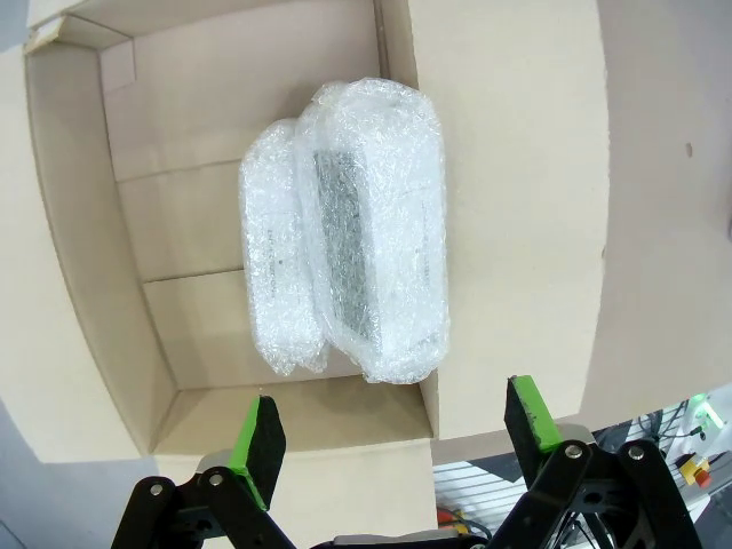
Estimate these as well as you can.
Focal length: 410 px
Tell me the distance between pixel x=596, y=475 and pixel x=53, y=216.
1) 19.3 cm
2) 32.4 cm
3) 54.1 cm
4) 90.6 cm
2
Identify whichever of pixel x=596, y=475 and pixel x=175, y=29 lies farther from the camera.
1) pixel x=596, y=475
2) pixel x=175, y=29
2
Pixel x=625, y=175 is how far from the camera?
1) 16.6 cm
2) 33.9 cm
2
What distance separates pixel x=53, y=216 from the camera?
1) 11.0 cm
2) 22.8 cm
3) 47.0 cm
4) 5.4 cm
2
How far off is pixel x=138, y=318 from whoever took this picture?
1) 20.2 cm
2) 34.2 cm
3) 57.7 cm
2
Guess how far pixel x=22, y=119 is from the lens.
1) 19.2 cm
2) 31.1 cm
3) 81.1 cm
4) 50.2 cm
1
